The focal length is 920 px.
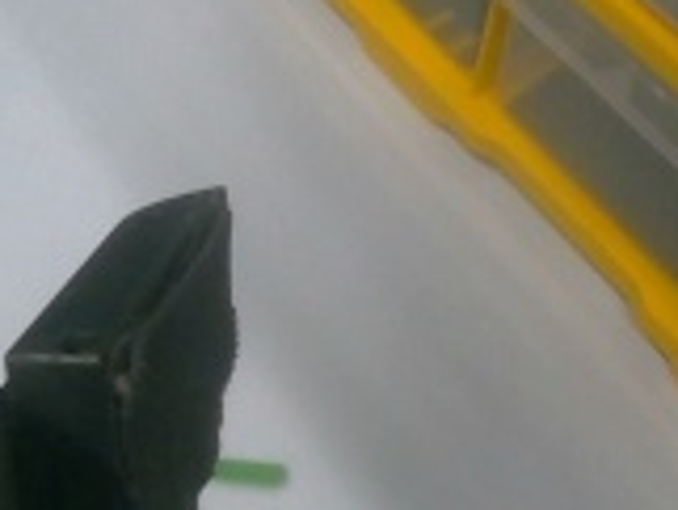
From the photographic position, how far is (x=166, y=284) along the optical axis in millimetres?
80

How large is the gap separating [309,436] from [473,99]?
14.6cm

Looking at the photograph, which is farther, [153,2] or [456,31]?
[153,2]

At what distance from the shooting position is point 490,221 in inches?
14.33

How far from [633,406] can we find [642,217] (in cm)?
6.9

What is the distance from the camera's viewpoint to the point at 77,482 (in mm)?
72

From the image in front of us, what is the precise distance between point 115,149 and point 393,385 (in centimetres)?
15.0

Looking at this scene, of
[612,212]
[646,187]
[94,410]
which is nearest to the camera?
[94,410]

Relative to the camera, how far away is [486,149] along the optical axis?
0.362 metres

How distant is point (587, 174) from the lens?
0.333m

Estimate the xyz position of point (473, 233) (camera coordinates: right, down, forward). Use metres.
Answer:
(0.054, -0.009, 0.361)

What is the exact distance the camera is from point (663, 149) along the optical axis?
0.879 ft

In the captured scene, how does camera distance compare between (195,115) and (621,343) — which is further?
(195,115)

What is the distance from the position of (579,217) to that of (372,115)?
0.101m

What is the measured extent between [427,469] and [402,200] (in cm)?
10.8

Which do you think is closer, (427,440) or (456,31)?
(427,440)

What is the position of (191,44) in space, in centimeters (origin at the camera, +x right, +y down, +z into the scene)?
(-6.5, -9.3, 40.5)

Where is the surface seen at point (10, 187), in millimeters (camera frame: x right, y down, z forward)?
(-129, -27, 369)

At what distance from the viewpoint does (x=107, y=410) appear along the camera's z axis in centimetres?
7.0

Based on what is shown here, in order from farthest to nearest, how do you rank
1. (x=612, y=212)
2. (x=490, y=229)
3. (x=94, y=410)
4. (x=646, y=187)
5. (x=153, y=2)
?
(x=153, y=2)
(x=490, y=229)
(x=612, y=212)
(x=646, y=187)
(x=94, y=410)

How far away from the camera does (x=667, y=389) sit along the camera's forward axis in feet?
1.086

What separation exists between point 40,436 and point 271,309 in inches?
10.79

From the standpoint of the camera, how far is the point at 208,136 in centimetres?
38.1
